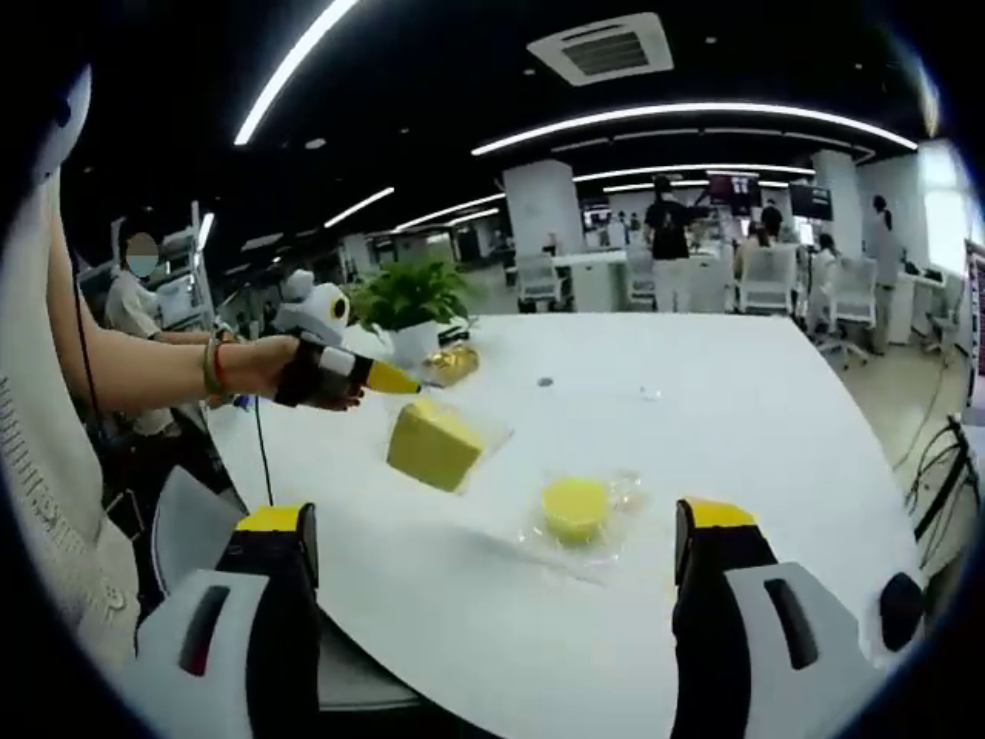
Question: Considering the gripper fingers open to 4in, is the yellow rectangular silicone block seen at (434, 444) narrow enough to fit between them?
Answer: Yes

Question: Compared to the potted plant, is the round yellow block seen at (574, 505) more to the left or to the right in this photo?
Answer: Right

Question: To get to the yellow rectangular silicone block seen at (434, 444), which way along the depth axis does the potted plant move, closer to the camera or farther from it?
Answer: Closer

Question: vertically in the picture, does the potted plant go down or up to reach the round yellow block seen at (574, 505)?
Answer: Down

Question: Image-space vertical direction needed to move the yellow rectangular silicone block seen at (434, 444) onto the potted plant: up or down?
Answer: Up

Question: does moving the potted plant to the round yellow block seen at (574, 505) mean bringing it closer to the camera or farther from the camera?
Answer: Closer

